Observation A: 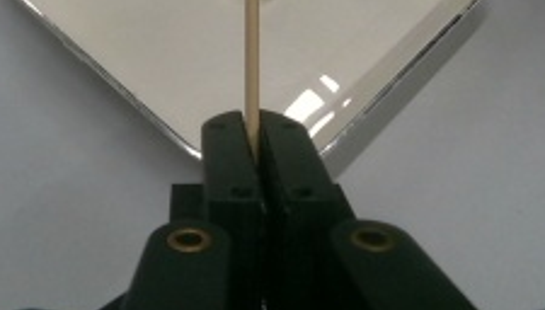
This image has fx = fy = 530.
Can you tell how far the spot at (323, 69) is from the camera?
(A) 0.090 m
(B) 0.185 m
B
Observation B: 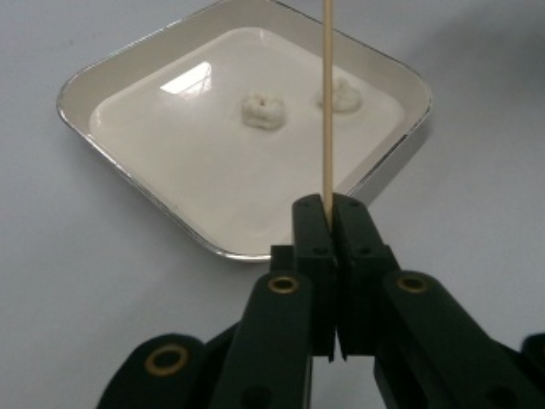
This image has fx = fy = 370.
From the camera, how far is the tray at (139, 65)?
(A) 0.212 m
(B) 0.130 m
A
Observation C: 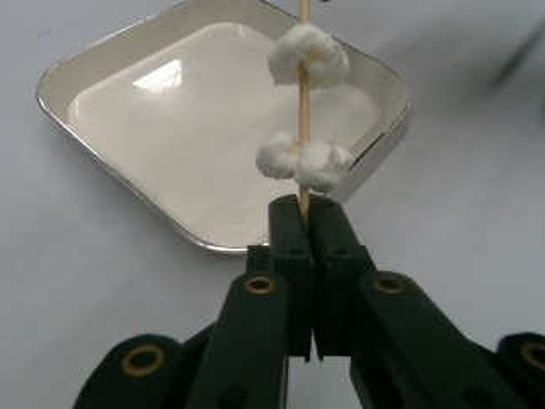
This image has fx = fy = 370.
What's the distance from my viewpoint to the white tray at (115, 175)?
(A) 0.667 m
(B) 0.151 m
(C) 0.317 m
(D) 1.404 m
B
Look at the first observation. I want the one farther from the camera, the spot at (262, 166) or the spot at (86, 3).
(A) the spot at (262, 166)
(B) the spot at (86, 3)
B
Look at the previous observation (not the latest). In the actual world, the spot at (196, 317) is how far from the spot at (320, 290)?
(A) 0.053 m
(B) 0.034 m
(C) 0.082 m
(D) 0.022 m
C
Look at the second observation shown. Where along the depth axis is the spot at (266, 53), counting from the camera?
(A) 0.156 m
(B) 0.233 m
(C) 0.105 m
B
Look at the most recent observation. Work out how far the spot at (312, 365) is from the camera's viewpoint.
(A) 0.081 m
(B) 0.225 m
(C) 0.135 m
C
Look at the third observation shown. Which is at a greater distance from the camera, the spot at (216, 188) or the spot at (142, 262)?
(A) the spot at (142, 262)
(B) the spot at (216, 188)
B
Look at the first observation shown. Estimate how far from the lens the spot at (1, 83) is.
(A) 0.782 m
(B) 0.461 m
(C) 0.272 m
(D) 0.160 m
D
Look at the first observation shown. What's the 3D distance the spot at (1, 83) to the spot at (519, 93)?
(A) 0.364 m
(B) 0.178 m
B
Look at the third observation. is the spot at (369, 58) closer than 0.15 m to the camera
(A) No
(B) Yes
A
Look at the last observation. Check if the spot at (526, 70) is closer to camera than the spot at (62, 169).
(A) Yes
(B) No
B
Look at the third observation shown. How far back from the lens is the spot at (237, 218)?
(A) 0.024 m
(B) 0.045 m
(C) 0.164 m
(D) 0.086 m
C
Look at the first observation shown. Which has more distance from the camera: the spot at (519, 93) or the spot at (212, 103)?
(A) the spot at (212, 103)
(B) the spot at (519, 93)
B
